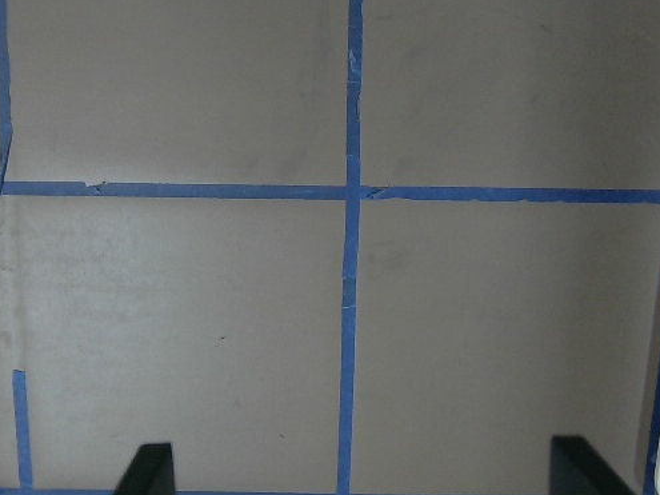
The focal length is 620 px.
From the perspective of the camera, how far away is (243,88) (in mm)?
425

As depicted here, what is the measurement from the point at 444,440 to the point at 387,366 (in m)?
0.075

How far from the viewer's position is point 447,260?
0.453m

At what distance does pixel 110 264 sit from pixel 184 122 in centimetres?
11.7

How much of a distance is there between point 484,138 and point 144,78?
0.788 feet

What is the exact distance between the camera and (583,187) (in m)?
0.445

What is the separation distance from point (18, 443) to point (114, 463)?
75mm

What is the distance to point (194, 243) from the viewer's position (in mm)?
446

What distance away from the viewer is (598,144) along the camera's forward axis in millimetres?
439

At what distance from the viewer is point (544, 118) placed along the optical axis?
1.426 feet

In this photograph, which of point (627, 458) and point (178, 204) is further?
point (627, 458)

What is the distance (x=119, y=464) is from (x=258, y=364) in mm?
136

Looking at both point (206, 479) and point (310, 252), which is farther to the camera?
point (206, 479)

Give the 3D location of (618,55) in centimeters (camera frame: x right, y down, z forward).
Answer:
(19.8, -13.2, 42.7)

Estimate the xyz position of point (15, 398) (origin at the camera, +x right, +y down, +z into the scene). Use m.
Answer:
(-0.238, 0.114, 0.466)

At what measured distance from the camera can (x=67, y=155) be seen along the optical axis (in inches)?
16.95

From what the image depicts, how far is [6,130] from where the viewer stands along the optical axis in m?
0.426

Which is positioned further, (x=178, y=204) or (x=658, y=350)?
(x=658, y=350)

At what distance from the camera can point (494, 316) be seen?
463 millimetres

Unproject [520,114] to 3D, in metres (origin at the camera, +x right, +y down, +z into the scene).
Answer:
(0.133, -0.093, 0.434)

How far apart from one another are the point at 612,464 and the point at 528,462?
0.065 metres
